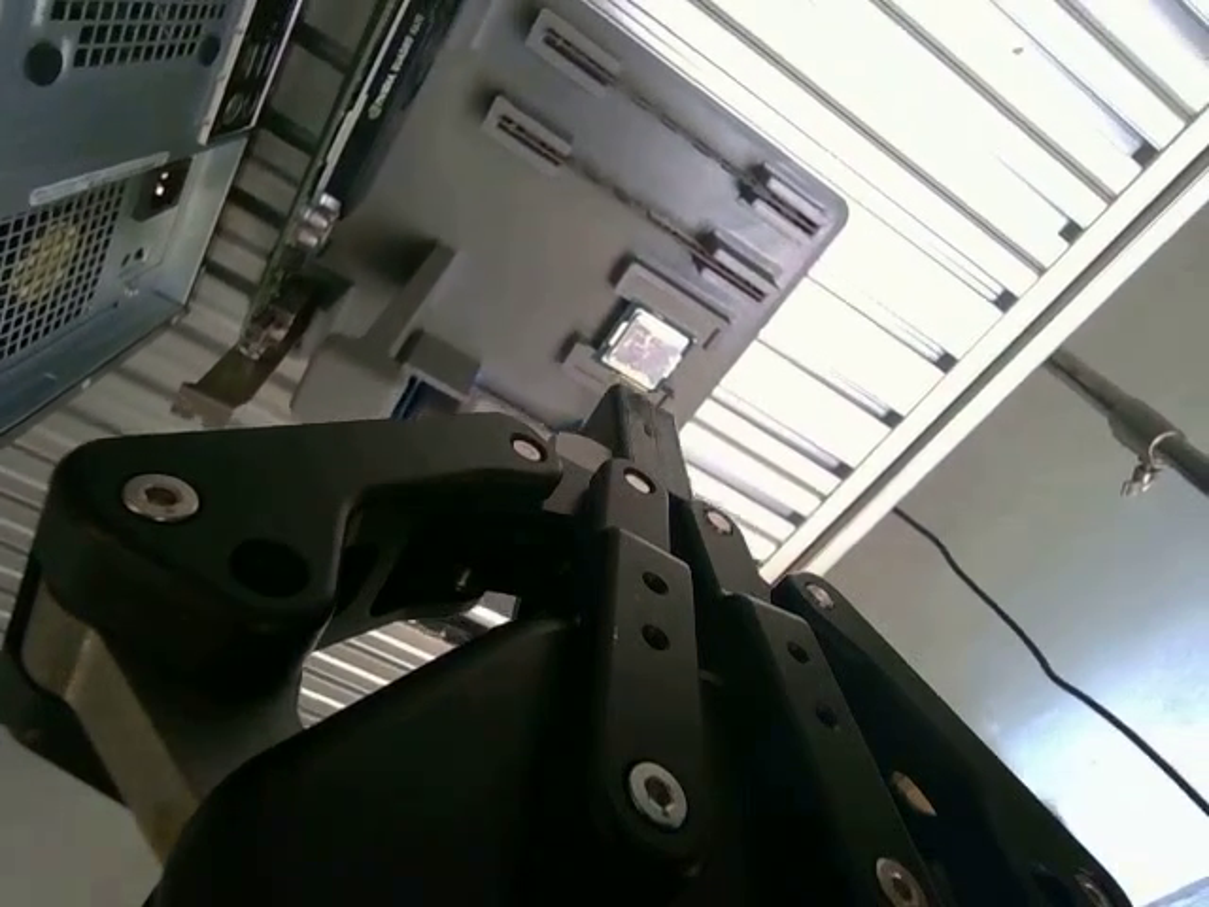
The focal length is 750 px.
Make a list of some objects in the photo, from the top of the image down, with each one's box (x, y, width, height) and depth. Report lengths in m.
metal computer case: [0, 0, 298, 217], 0.199 m
metal computer case: [0, 140, 244, 298], 0.288 m
silver CPU chip: [601, 306, 90, 85], 0.356 m
gray metal pole: [1047, 350, 162, 147], 0.484 m

